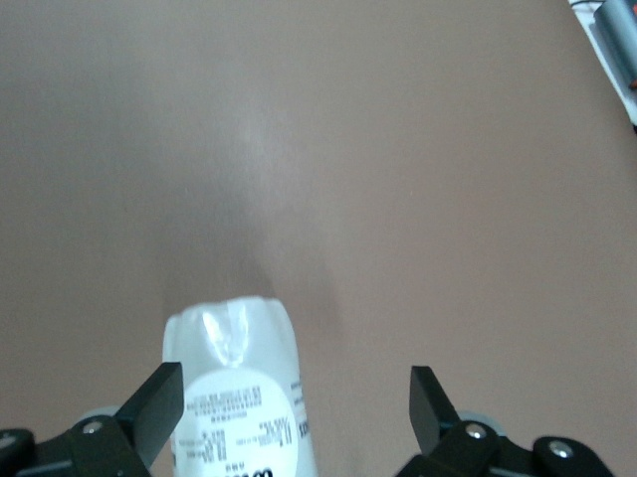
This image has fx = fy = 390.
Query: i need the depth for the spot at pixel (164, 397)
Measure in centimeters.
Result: Its depth is about 13.2 centimeters.
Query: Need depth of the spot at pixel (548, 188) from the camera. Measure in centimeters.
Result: Its depth is about 33.2 centimeters.
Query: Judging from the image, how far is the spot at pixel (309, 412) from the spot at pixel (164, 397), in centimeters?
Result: 14.2 centimeters
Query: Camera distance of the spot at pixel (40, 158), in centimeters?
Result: Roughly 28.0 centimeters from the viewpoint.
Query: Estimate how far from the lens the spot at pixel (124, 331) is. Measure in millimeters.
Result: The depth is 253 millimeters.
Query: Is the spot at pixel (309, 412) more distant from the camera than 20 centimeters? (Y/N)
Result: Y
